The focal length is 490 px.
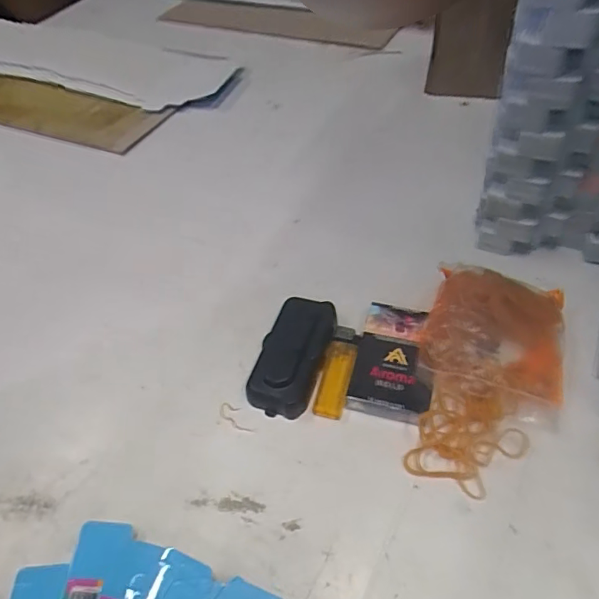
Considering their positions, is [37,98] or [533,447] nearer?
[533,447]

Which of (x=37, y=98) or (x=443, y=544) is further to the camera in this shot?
(x=37, y=98)

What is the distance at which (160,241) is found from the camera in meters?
0.54

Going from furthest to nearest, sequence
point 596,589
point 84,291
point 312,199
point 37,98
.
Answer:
point 37,98 → point 312,199 → point 84,291 → point 596,589

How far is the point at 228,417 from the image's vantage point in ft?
1.26

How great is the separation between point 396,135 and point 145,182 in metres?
0.33

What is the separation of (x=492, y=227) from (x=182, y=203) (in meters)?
0.34

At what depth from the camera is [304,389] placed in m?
0.38

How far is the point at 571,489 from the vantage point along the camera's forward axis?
0.33 metres

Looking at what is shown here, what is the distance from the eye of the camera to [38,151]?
2.160 ft

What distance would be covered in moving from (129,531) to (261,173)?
424mm

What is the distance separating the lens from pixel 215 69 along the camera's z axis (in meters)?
0.78

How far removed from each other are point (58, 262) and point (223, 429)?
0.926 feet

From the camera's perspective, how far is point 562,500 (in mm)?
327

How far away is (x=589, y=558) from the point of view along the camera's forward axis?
306 millimetres

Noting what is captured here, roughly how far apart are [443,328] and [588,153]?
18.2cm

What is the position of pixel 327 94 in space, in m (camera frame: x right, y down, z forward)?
(0.039, -0.286, 0.690)

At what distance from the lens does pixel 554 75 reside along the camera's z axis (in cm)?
34.4

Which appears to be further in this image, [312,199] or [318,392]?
[312,199]

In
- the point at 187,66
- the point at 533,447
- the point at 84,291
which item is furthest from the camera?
the point at 187,66

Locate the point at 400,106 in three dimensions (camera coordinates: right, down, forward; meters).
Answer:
(0.134, -0.256, 0.657)

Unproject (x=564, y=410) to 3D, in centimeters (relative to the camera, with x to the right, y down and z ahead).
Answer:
(19.4, 8.1, 36.0)

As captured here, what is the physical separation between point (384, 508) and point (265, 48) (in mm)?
734
